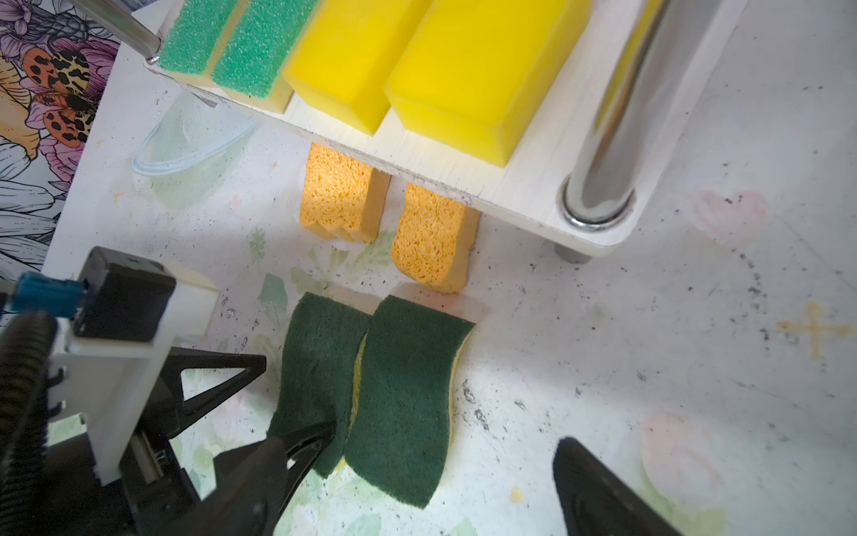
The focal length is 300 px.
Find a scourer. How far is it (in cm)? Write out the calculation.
Pixel: (397, 447)
Edges: (358, 392), (451, 411)
Apparent size = √((451 - 358)² + (411 - 392)²) = 95 px
True size ≈ 6.5 cm
Depth = focal length × true size / apparent size = 300 × 6.5 / 95 = 20.5 cm
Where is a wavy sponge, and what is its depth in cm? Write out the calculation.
Pixel: (343, 199)
Edges: (304, 187), (383, 205)
Apparent size = √((383 - 304)² + (205 - 187)²) = 81 px
True size ≈ 6.7 cm
Depth = focal length × true size / apparent size = 300 × 6.7 / 81 = 24.8 cm
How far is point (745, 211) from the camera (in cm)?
17.0
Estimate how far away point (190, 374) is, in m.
0.302
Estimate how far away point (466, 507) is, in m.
0.190
